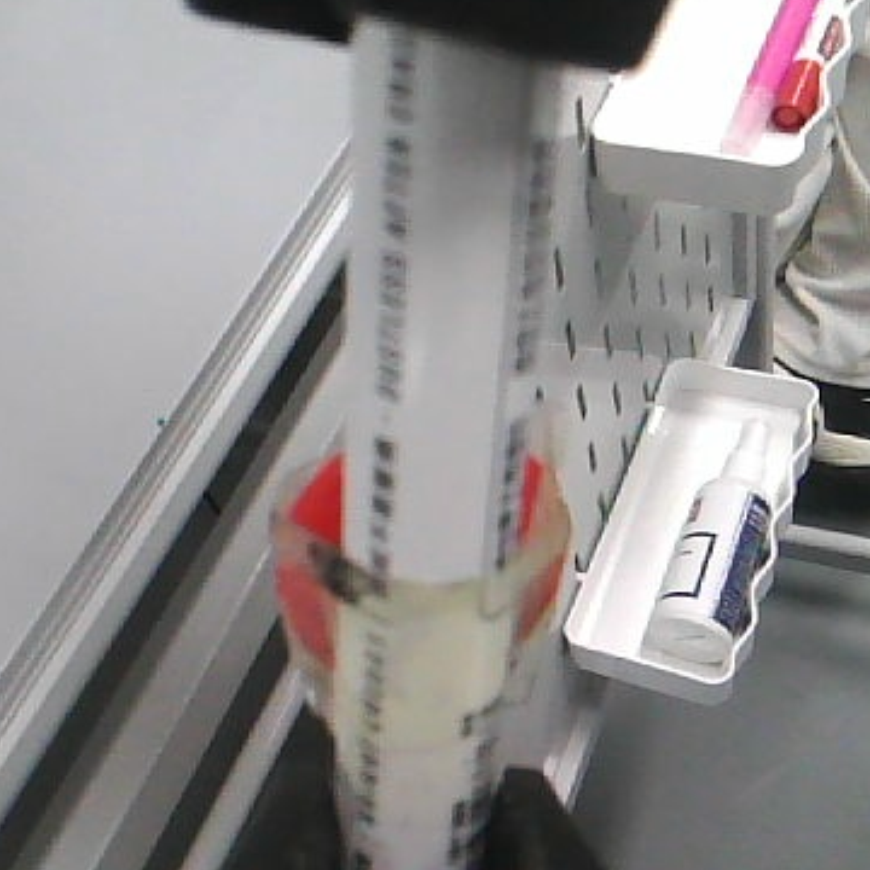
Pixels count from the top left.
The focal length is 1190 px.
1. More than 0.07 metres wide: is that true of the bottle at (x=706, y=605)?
no
